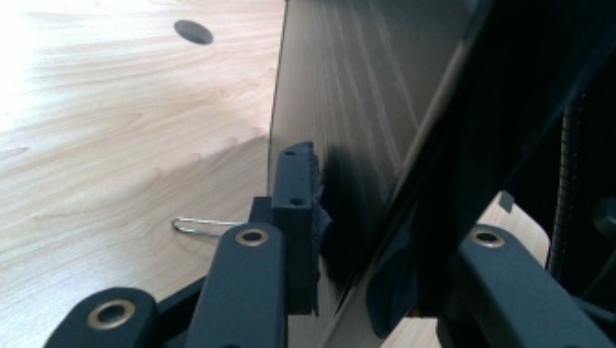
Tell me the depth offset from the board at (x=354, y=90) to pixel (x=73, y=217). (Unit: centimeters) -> About 18.2 cm
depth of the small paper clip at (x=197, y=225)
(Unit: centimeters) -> About 31.2 cm
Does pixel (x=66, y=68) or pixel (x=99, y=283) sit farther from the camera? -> Pixel (x=66, y=68)
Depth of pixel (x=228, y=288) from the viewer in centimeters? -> About 6.3 cm
